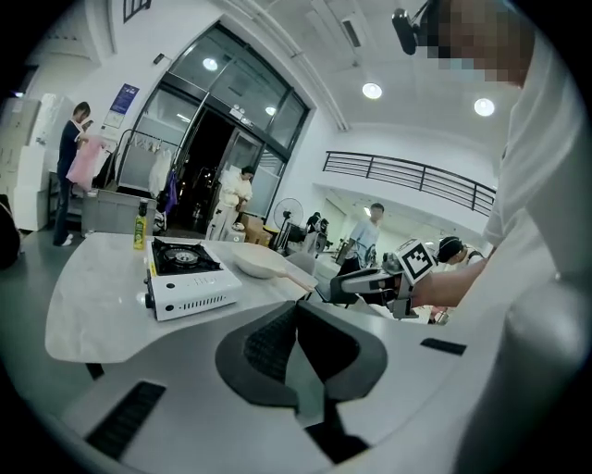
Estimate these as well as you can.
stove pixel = <189, 279>
